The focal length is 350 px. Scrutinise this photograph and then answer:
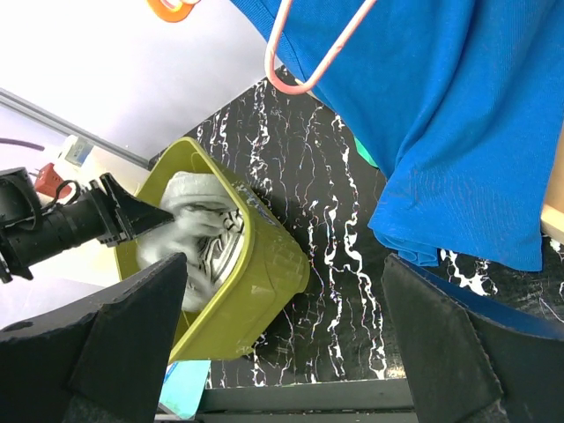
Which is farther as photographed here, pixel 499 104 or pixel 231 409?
pixel 231 409

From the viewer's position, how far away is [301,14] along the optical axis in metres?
0.32

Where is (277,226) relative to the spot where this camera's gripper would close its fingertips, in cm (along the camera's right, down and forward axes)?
(-1.1, -0.2, 40.4)

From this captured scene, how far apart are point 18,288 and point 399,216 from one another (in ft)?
2.75

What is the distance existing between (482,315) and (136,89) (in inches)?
38.86

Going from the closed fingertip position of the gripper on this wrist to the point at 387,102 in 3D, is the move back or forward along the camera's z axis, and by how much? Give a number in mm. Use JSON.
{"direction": "forward", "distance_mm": 233}

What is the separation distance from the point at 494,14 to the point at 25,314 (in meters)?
0.98

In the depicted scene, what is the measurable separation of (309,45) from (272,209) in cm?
38.0

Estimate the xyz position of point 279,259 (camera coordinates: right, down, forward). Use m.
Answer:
(-0.008, 0.064, 0.498)

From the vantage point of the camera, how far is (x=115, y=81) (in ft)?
2.84

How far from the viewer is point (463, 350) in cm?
8.1

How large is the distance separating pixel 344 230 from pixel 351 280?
3.29 inches

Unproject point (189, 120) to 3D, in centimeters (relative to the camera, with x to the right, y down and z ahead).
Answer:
(-28.0, -27.8, 100.8)

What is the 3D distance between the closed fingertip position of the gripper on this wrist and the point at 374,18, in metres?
0.28

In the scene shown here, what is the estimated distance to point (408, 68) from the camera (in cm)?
35.2

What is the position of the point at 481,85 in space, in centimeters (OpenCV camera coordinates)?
(19.0, -12.5, 33.0)

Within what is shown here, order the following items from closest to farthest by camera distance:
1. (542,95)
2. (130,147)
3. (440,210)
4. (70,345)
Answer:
1. (70,345)
2. (542,95)
3. (440,210)
4. (130,147)

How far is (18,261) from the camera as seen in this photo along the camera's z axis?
1.344ft

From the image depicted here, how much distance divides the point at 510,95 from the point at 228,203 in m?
0.44

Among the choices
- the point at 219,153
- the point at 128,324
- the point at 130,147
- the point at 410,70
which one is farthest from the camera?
the point at 130,147

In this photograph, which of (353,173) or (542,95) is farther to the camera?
(353,173)

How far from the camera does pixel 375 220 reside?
0.49 m

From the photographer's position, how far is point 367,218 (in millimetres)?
535

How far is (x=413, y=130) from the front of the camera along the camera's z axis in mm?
404

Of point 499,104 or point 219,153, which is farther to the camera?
point 219,153

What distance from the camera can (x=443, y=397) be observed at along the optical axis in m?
0.09

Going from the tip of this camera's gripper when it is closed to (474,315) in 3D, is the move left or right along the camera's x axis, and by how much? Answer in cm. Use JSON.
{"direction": "right", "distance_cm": 4.6}
